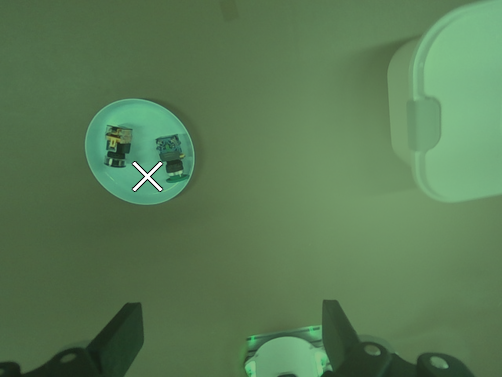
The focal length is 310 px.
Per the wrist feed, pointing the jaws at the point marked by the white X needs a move up.
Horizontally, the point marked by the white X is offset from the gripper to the left.
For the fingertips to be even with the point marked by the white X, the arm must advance 38.9 cm.
